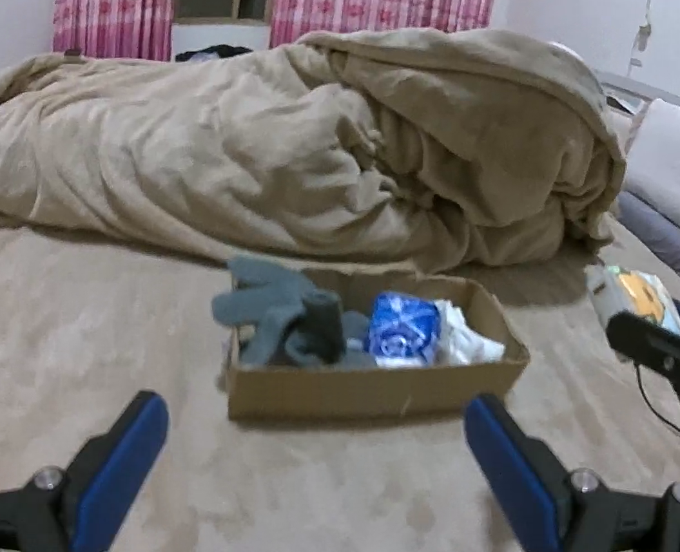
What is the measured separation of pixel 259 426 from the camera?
28.5 centimetres

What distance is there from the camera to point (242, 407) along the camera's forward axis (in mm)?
277

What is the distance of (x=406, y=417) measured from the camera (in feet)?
1.061

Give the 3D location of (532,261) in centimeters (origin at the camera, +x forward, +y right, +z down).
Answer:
(63.5, 33.6, -2.8)

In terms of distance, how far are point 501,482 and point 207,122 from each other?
1.603 ft

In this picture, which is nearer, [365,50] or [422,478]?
[422,478]

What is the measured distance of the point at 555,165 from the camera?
40.9 centimetres

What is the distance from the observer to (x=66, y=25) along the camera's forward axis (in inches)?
70.99

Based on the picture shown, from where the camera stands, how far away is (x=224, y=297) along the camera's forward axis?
0.928 feet

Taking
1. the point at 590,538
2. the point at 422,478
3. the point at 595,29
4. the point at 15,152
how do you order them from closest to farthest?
the point at 590,538, the point at 422,478, the point at 15,152, the point at 595,29

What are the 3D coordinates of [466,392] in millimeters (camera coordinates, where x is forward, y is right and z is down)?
(318, 110, 99)

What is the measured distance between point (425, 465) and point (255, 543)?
0.479 feet

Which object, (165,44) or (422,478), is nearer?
(422,478)

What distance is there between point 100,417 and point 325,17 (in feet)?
8.742

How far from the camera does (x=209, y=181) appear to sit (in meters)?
0.432

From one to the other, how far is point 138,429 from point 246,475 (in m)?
0.190

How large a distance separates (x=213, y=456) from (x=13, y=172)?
48.8 cm

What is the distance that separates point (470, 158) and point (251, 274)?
0.975 feet

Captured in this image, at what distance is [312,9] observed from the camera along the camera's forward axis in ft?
7.075

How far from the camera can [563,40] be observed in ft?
5.906

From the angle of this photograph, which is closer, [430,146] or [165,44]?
[430,146]

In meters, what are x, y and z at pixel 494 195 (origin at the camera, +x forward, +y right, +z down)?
(0.478, 0.201, -0.105)

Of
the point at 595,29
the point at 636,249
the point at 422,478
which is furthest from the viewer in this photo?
the point at 595,29
